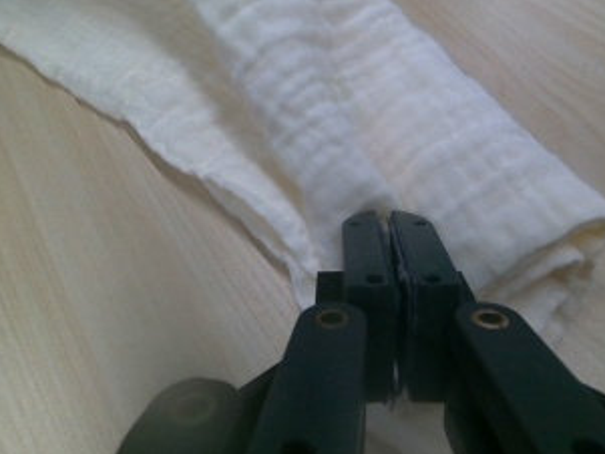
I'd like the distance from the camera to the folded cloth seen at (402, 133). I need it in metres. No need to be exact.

Approx. 0.12 m.

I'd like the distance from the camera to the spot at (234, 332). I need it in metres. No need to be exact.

Approx. 0.12 m.

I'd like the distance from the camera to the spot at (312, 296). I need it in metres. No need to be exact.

Approx. 0.10 m.

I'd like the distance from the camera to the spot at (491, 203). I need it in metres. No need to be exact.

Approx. 0.09 m.

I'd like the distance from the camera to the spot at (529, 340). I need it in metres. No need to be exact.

Approx. 0.06 m.

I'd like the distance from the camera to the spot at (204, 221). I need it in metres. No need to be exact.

Approx. 0.13 m.

